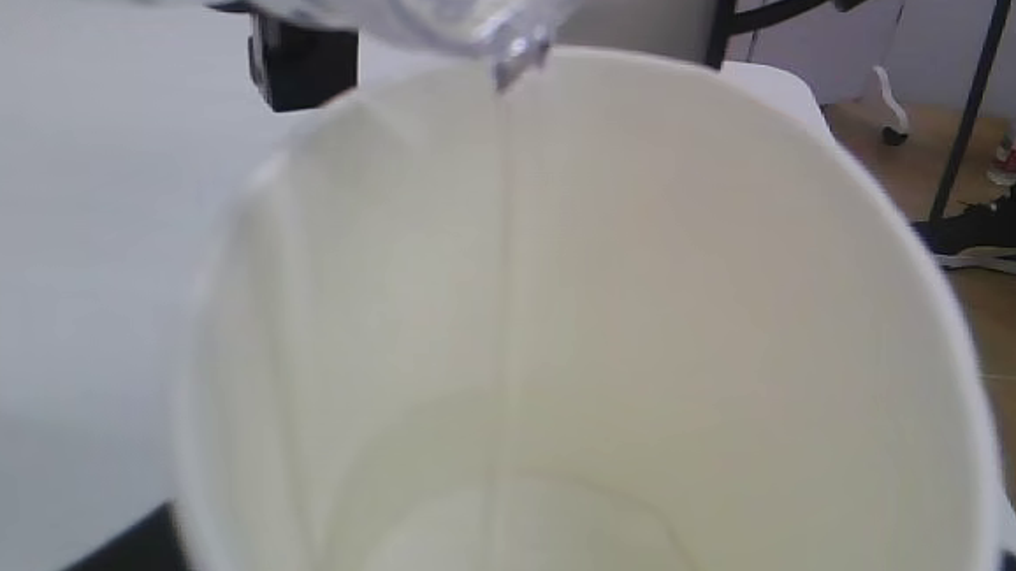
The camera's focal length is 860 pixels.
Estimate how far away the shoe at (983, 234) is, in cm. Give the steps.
Physical size ≈ 14.0 cm
Opposite edges: (980, 268), (987, 205)
Size in the image = sqrt((987 - 980)^2 + (268 - 205)^2) = 63 px
Distance from the camera = focal length * physical size / size in the image = 860 * 14.0 / 63 = 191.1 cm
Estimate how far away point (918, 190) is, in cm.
201.0
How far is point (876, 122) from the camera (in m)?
2.288
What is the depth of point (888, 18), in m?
2.177
